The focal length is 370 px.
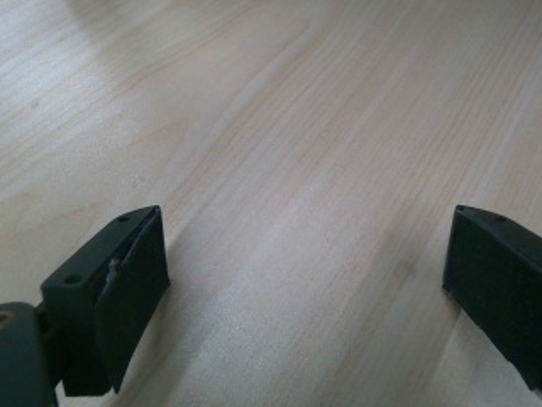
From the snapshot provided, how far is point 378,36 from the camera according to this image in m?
0.155

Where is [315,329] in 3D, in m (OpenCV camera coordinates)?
(0.012, 0.034, 0.098)

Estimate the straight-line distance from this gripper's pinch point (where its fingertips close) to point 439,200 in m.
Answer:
0.046

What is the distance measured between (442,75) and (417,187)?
5.5 centimetres

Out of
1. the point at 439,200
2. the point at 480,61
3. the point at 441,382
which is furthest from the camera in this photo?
the point at 480,61

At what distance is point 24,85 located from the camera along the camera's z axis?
0.461 ft

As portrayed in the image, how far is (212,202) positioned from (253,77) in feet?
0.187

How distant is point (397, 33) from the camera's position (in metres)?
0.157

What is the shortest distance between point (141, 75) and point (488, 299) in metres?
0.136

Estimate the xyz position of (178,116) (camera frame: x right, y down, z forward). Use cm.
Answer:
(-3.4, -3.2, 13.4)

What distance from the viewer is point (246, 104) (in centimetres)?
13.7

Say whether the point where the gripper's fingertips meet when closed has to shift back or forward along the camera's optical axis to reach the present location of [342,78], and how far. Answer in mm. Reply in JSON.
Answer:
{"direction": "forward", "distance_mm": 30}

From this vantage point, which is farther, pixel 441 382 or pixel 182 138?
pixel 182 138

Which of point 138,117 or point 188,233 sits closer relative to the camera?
point 188,233

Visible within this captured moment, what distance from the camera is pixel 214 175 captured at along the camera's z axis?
121 mm

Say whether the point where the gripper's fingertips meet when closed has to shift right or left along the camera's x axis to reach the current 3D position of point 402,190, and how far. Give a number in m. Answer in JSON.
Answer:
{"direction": "right", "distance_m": 0.033}

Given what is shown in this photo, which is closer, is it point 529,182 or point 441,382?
point 441,382

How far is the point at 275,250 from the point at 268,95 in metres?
0.062

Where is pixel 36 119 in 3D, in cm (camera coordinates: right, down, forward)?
(-8.5, -3.0, 13.2)

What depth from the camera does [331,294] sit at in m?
0.103

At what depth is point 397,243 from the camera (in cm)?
11.0

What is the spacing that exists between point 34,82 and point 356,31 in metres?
0.132

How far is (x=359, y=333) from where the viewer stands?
0.098 meters

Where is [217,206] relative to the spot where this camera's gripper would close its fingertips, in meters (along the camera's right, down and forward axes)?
(-0.026, -0.007, 0.002)

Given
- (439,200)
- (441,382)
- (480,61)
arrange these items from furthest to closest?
(480,61) → (439,200) → (441,382)

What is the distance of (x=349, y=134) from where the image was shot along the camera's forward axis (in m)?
0.130

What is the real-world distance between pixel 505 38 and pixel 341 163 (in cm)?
10.0
